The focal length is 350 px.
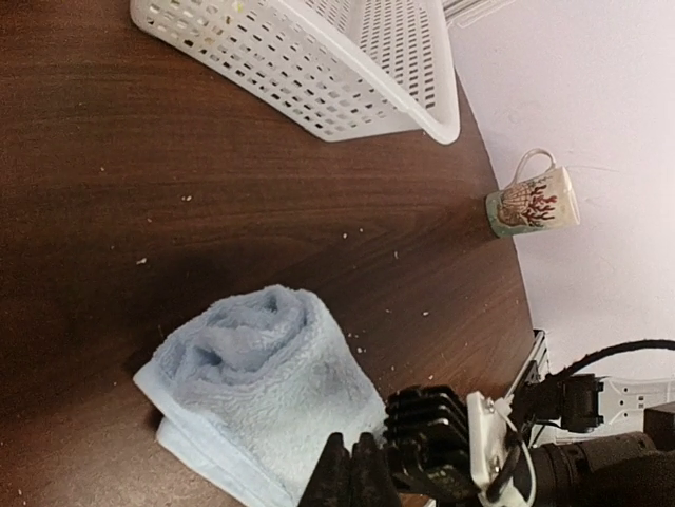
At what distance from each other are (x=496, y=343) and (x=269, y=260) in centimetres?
37.7

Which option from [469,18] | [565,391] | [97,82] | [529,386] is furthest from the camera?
[469,18]

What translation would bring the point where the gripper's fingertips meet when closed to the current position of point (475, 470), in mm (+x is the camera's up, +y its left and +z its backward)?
(-11, -39, 0)

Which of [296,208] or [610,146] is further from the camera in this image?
[610,146]

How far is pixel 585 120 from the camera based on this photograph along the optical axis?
525 mm

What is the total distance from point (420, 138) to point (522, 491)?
0.386 meters

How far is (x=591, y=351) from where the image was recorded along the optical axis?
0.589 m

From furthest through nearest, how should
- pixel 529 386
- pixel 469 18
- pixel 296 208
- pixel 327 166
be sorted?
pixel 469 18 > pixel 529 386 > pixel 327 166 > pixel 296 208

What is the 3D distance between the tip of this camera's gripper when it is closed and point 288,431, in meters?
0.074

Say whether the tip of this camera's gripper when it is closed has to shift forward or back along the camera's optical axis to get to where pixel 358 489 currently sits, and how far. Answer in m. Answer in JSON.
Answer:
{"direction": "back", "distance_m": 0.026}

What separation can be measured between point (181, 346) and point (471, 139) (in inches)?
22.11

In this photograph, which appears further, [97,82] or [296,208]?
[296,208]

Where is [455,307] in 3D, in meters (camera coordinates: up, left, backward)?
(-0.050, -0.125, -0.395)

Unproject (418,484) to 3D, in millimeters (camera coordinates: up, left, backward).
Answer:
(-75, -24, -103)

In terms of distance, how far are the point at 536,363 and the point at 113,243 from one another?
2.150 ft

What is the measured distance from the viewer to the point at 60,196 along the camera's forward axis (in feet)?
0.452

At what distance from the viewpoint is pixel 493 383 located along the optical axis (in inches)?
17.45

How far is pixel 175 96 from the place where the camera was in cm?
19.4

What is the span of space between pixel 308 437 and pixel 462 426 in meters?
0.087

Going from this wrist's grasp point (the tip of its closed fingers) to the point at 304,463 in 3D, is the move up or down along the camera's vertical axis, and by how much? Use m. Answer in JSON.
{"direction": "down", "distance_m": 0.048}

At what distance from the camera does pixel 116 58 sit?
0.165 meters

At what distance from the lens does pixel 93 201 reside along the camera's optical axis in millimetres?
151

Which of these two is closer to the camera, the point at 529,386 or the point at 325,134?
the point at 325,134

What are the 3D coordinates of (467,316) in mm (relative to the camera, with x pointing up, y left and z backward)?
(-64, -149, -416)

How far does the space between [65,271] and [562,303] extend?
29.60 inches

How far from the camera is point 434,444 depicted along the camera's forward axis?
10.4 centimetres

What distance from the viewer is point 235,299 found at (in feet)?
0.581
